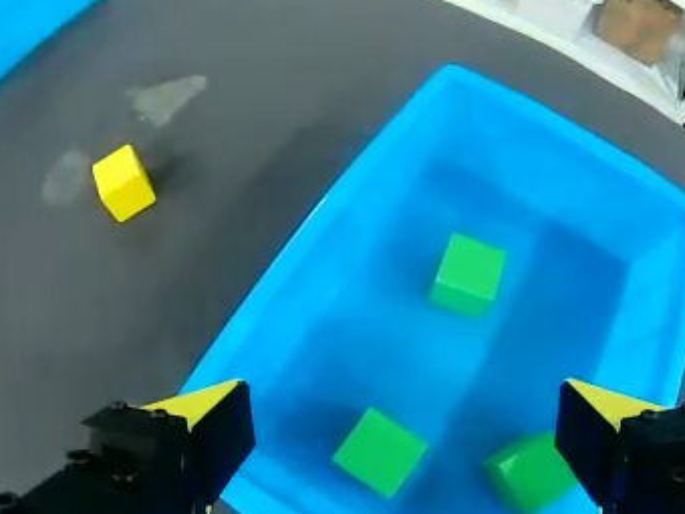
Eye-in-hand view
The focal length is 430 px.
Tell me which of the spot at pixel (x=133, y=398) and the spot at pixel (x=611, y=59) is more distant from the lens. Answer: It would be the spot at pixel (x=611, y=59).
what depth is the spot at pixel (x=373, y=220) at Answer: 0.228 m.
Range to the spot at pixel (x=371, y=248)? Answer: I'd say 0.236 m.
